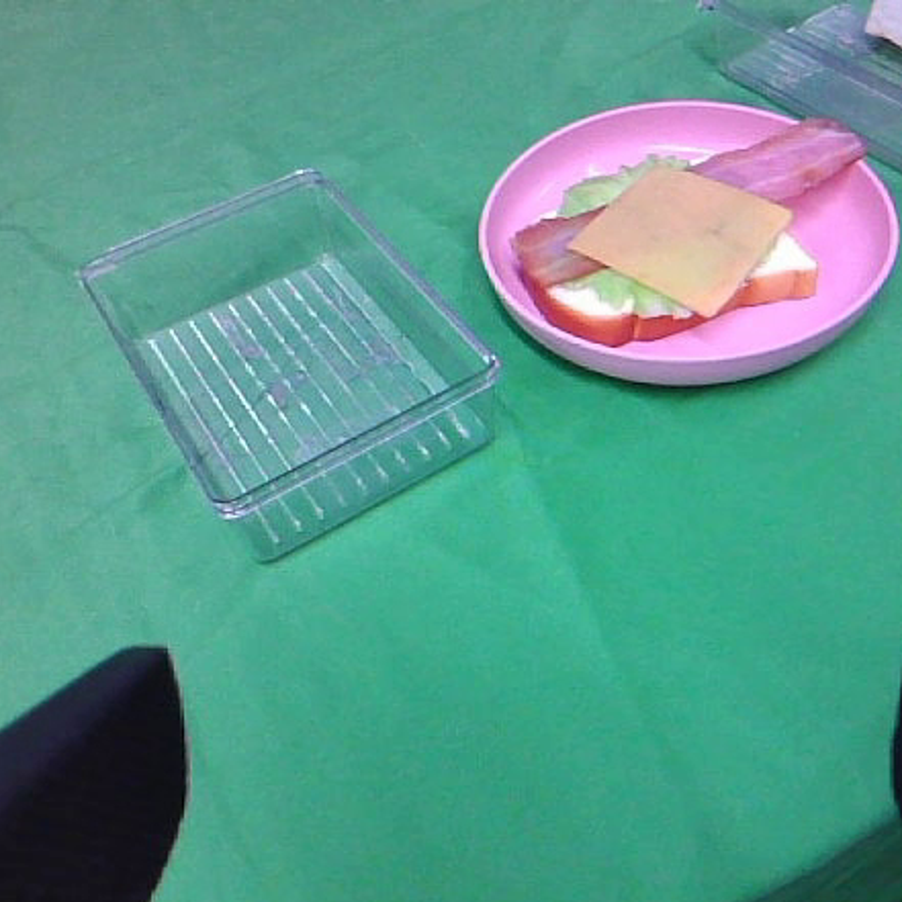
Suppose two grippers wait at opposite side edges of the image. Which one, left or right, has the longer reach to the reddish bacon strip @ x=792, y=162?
left
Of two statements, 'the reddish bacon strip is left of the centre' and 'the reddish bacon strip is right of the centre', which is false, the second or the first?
the first
